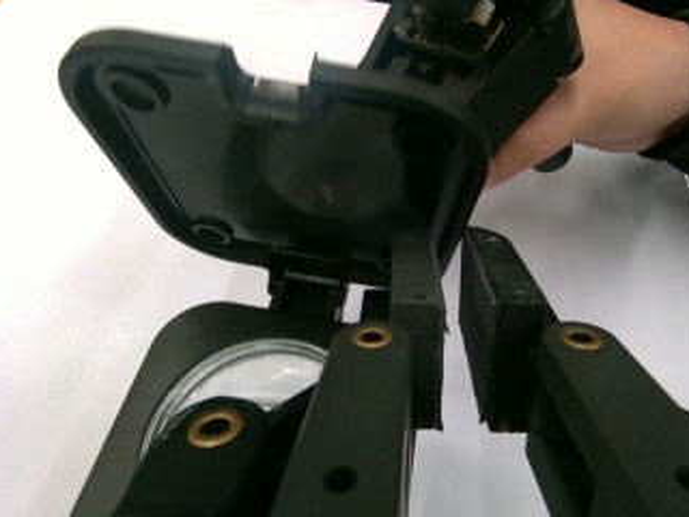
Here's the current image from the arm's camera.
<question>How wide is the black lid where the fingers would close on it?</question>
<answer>The black lid: about 0.084 m.</answer>
